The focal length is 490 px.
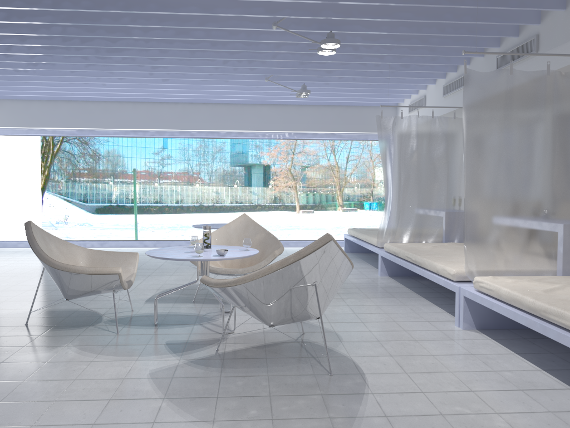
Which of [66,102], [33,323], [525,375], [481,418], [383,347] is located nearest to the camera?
[481,418]

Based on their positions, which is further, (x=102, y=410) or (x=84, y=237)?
(x=84, y=237)

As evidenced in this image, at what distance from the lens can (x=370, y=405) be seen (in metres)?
2.27

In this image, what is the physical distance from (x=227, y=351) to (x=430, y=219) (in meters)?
3.57

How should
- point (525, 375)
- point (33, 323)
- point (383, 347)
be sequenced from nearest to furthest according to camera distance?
point (525, 375) < point (383, 347) < point (33, 323)

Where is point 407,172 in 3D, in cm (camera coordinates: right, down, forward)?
(143, -48, 576)

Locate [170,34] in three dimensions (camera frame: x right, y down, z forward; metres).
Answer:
(-1.11, -1.74, 4.79)

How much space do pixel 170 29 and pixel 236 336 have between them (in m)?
3.08

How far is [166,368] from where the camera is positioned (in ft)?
8.96

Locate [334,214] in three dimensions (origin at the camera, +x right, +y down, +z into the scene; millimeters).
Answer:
(1033, 6, 10347)

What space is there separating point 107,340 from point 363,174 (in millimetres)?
7832

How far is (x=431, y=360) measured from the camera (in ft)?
9.43

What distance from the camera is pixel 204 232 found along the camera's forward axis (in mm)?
3640

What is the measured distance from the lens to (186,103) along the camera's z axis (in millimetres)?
8286

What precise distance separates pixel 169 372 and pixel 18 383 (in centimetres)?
75

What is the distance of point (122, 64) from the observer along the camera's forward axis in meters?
6.12

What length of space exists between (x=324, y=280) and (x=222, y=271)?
170 centimetres

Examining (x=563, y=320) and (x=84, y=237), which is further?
(x=84, y=237)

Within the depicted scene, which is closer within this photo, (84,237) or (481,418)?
(481,418)

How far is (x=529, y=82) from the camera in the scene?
11.7 feet

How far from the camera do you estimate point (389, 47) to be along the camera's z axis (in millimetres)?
5292

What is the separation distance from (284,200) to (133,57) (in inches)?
199

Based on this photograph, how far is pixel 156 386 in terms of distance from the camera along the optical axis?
247 cm
